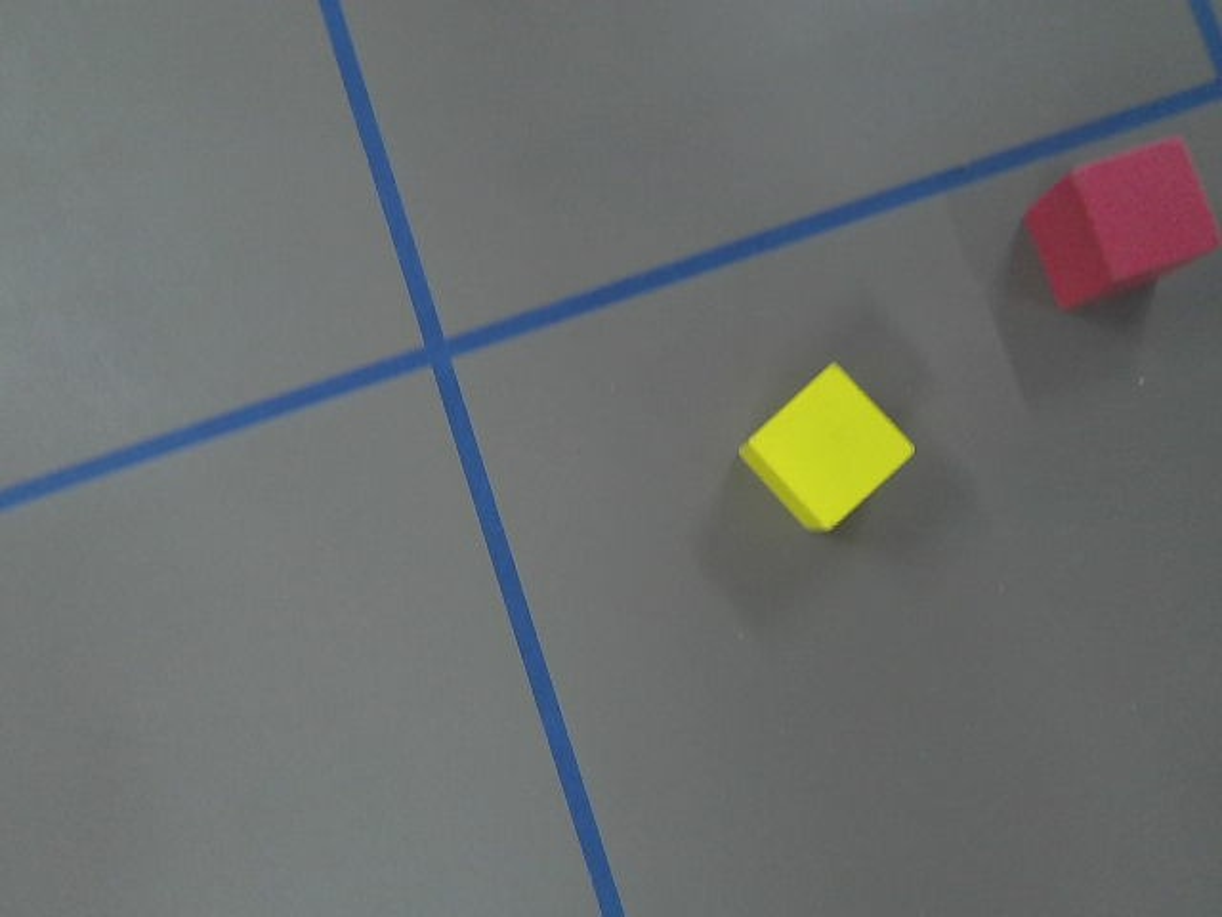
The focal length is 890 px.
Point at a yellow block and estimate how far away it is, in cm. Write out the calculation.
Pixel: (829, 449)
Edges: (785, 405), (867, 495)
Apparent span = √((867 − 785)² + (495 − 405)²) = 122 px
Actual span ≈ 5.0 cm
Distance = focal length × actual span ÷ apparent span = 890 × 5.0 ÷ 122 = 36.5 cm
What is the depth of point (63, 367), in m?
0.438
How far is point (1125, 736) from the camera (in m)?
0.405
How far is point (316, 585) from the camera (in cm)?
42.5
